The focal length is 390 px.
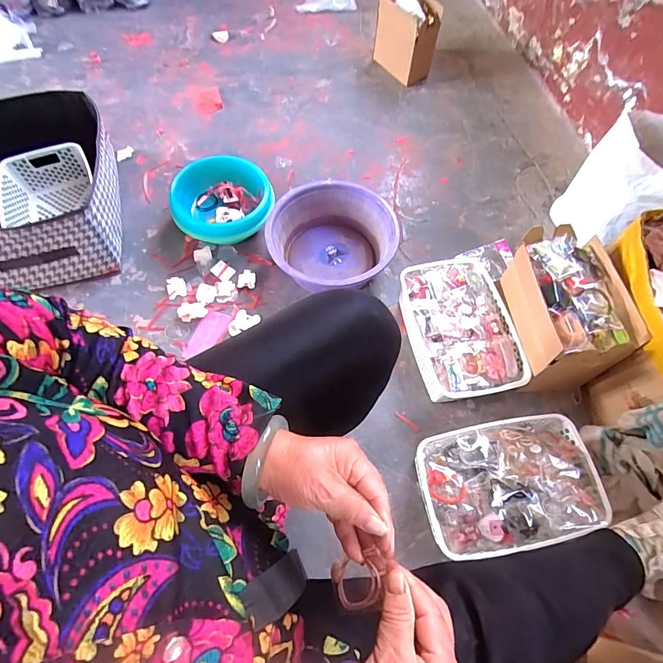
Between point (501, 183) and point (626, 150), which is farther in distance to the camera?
point (501, 183)

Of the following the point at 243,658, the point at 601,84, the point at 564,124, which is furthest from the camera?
the point at 564,124

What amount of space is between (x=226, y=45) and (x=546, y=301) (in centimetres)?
149.6

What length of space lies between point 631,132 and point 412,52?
2.200 ft

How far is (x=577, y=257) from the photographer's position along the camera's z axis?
73.5 centimetres

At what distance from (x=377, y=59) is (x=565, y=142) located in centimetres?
65.3

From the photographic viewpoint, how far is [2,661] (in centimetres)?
13.1

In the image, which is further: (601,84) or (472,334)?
(601,84)

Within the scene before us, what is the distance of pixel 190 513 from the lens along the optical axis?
0.236 m

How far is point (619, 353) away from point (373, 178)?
718 mm

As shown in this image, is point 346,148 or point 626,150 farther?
point 346,148

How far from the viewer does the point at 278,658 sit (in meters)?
0.284

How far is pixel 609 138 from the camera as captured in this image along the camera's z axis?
0.872 m

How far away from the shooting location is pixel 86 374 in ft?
0.996

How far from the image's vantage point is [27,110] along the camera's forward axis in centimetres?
99.4

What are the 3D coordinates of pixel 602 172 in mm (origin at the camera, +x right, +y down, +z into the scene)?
(603, -355, 884)

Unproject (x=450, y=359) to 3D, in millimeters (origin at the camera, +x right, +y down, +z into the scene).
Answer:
(230, 53, 763)

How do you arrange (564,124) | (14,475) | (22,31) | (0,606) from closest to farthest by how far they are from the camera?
1. (0,606)
2. (14,475)
3. (564,124)
4. (22,31)

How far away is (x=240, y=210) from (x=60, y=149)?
0.519 meters

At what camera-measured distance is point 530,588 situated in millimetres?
430

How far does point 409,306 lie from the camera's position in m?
0.814

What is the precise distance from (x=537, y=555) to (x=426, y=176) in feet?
3.051

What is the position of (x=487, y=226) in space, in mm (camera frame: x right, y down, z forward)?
(410, -275, 1039)
